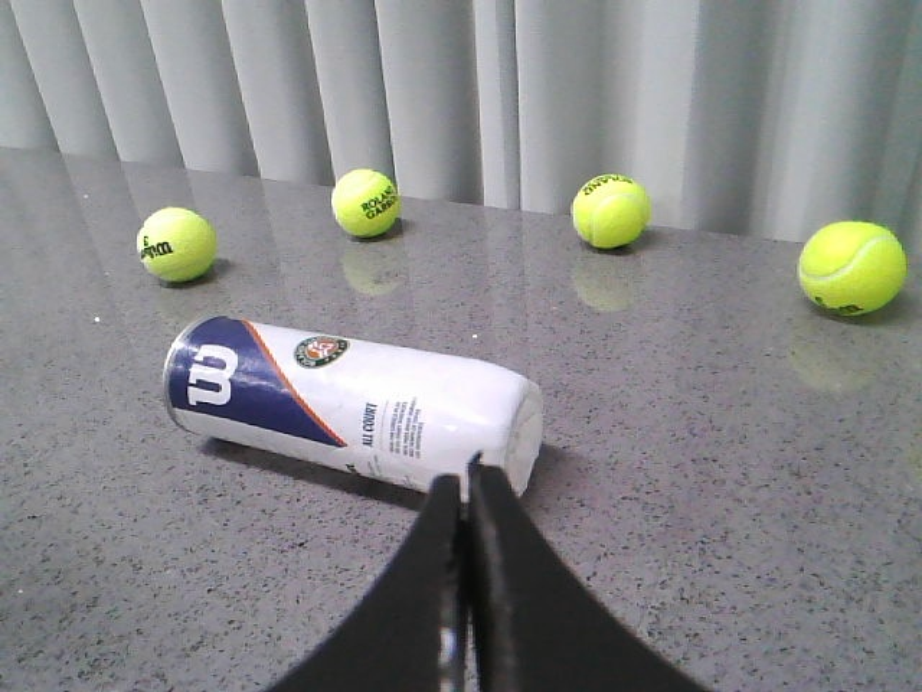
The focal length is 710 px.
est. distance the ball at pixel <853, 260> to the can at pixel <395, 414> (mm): 343
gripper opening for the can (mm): 68
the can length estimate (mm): 209
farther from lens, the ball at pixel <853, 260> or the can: ball
